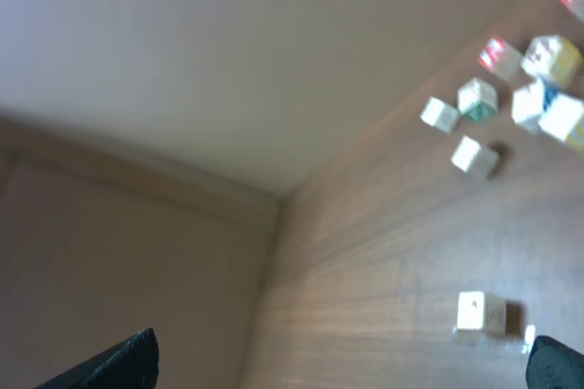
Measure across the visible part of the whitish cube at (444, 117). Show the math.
Physical span ≈ 4.4 cm
Edges: (426, 108), (456, 123)
Span in the image = √((456 - 426)² + (123 - 108)²) = 34 px
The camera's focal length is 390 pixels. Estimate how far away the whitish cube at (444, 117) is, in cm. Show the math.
Depth = focal length × physical span / span in the image = 390 × 4.4 / 34 = 50.5 cm
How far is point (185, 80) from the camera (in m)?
0.693
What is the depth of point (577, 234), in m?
0.301
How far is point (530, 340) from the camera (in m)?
0.308
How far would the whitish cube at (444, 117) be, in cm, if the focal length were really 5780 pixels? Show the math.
Depth = focal length × physical span / span in the image = 5780 × 4.4 / 34 = 748.0 cm
